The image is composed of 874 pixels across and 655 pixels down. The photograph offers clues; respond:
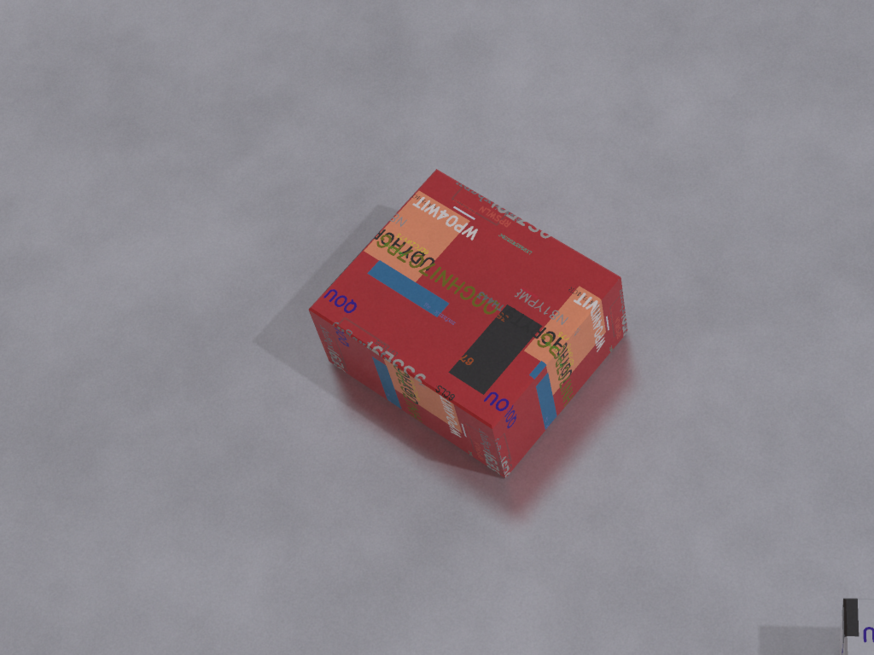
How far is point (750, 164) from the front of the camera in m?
0.701

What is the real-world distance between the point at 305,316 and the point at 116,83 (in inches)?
5.62

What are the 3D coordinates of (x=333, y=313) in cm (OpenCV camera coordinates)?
(-3.5, -0.5, 65.0)

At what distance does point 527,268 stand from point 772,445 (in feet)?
0.334

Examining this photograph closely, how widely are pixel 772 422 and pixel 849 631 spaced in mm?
101

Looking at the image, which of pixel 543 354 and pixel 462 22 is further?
pixel 462 22

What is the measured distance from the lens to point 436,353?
63.6cm

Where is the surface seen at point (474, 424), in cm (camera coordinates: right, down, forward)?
(1.2, 3.2, 62.8)

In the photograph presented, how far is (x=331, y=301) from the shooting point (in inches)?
25.68

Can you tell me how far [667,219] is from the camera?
2.278 feet

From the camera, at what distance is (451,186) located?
669mm

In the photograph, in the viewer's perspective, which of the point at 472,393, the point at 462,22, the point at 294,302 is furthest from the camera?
the point at 462,22

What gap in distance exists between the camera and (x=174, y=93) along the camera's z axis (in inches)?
29.90

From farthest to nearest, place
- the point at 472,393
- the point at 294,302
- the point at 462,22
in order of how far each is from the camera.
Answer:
1. the point at 462,22
2. the point at 294,302
3. the point at 472,393

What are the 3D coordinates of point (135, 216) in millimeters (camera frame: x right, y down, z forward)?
(-116, -43, 731)

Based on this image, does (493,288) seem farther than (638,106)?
No

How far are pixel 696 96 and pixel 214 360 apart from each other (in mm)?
206

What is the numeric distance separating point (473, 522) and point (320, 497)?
55 millimetres

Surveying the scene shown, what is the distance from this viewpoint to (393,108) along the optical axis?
73.9 cm

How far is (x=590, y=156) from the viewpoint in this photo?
2.341 feet

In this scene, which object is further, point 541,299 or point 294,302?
point 294,302

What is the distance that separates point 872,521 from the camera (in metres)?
0.623

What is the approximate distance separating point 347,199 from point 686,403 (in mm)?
155
